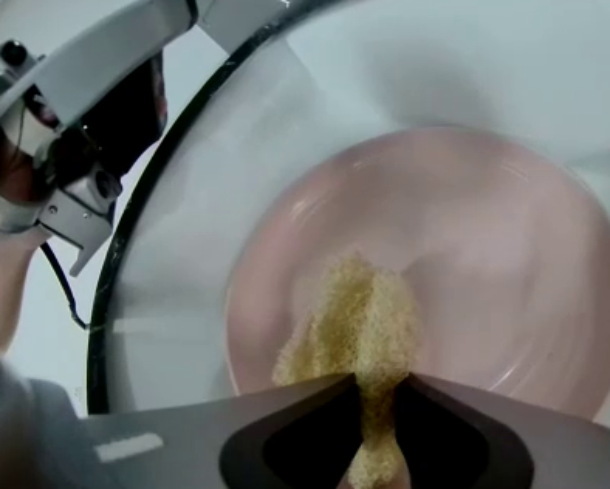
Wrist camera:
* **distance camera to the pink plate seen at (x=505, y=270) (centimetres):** 11
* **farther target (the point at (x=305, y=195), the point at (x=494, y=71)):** point at (x=305, y=195)
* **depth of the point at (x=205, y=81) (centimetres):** 20
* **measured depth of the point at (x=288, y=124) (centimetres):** 24
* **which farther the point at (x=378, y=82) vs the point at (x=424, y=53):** point at (x=378, y=82)
